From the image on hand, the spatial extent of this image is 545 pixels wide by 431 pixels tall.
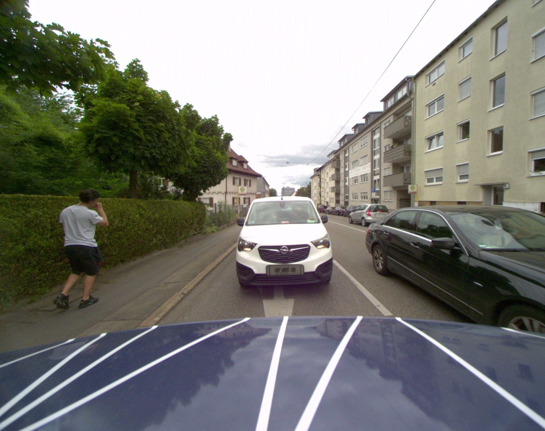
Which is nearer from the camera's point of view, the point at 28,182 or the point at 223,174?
the point at 28,182

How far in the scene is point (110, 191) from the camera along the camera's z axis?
1128 cm

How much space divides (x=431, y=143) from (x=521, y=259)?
2042 cm

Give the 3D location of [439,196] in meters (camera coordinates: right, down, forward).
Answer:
(13.56, -1.56, 16.76)

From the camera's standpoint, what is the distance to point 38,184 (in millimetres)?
7803

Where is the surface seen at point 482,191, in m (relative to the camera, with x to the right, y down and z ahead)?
(13.44, -1.50, 13.05)

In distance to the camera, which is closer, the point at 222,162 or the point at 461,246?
the point at 461,246

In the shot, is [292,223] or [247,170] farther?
[247,170]

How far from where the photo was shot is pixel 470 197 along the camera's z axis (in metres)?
13.9

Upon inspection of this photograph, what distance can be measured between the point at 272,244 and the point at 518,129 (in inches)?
624

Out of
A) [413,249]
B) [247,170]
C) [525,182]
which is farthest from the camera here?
[247,170]

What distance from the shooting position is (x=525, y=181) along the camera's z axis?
34.7ft

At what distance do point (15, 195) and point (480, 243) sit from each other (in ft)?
45.0

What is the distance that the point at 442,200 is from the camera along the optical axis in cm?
1651

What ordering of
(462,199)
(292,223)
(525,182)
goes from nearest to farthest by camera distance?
1. (292,223)
2. (525,182)
3. (462,199)

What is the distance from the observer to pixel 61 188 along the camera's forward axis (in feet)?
28.2

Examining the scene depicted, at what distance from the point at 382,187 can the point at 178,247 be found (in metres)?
25.5

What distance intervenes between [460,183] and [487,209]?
8.47ft

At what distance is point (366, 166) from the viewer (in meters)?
31.5

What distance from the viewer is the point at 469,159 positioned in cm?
1390

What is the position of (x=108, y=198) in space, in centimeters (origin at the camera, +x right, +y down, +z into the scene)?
(-668, -70, 937)

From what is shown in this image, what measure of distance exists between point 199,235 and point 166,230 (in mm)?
3413

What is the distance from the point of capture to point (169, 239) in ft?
24.8
